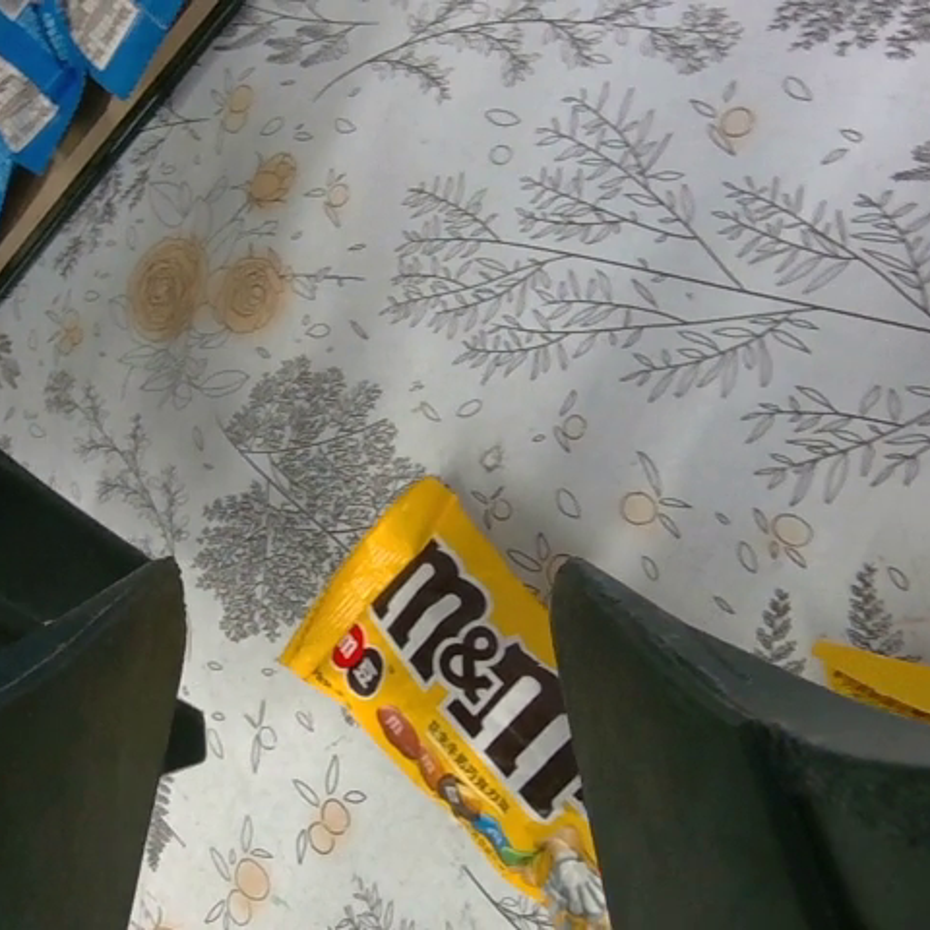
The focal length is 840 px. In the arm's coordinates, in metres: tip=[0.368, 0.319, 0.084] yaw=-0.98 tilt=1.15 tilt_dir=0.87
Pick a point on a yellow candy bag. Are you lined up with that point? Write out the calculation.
Yellow candy bag: pixel (421, 638)
Where the gripper would land, going straight down: (503, 592)
Error right in the picture ≈ -0.019 m
Error up in the picture ≈ -0.011 m
Picture right, in the arm's axes = (cos(yaw), sin(yaw)) = (cos(-0.98), sin(-0.98)) = (0.557, -0.830)
Picture up, in the arm's axes = (-sin(yaw), cos(yaw)) = (0.830, 0.557)
Move = error right × picture right + error up × picture up = -0.019 × (0.557, -0.830) + (-0.011) × (0.830, 0.557) = (-0.020, 0.010) m
New position = tip + move = (0.368, 0.319) + (-0.020, 0.010) = (0.348, 0.329) m
Distance to move = √((-0.020)² + 0.010²) = 0.022 m
Lined up (within 0.02 m)? 0.022 ≥ 0.02, so no
